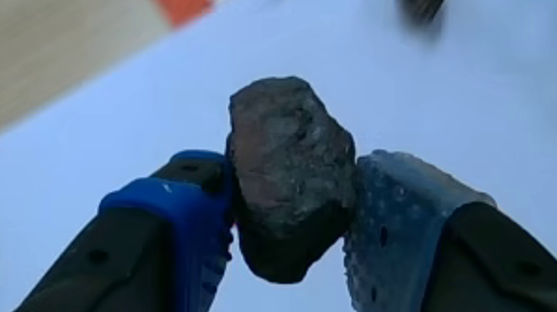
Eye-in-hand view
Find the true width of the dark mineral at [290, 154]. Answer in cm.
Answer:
That'd be about 2.2 centimetres.
